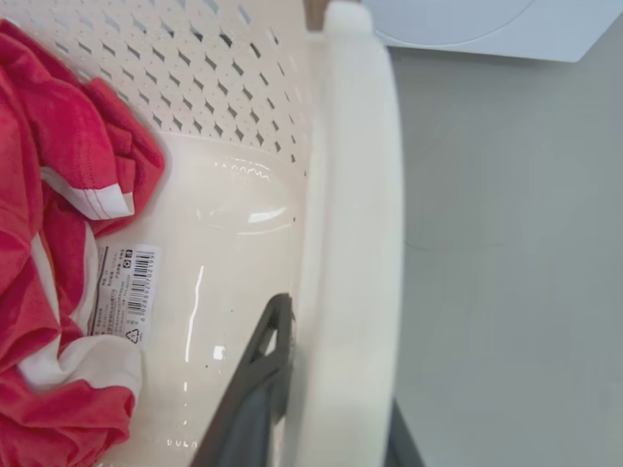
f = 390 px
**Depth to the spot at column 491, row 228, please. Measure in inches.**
7.8

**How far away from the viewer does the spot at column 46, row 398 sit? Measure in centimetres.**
15.2

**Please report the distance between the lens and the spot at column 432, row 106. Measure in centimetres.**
20.8

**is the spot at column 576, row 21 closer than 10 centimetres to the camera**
no

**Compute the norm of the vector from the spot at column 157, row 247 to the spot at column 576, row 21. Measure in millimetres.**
245

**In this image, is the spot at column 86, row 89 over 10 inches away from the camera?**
no

